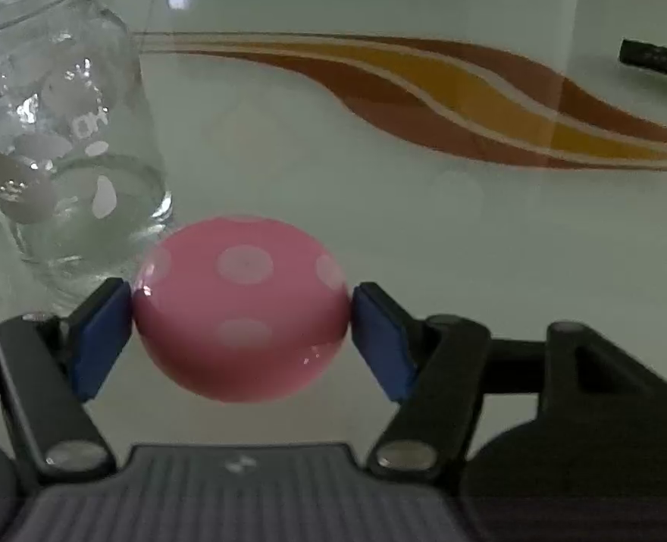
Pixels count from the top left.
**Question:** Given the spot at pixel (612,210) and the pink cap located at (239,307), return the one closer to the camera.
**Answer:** pink cap located at (239,307)

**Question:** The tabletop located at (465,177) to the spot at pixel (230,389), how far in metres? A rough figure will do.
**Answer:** 0.19

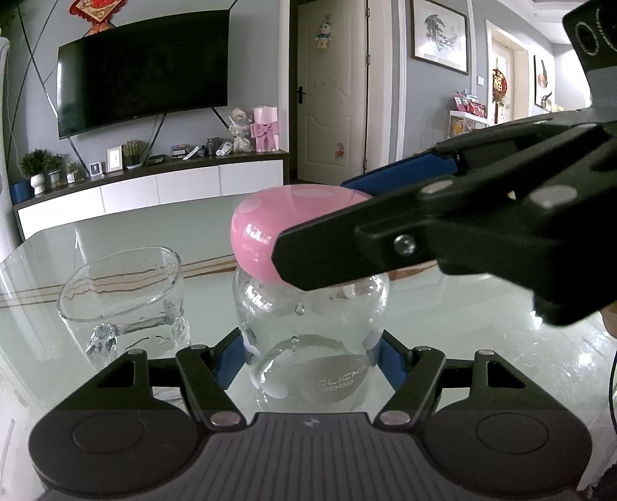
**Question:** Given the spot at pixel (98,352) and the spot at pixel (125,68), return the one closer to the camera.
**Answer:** spot at pixel (98,352)

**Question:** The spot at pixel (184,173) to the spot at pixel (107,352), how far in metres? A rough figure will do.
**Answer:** 1.41

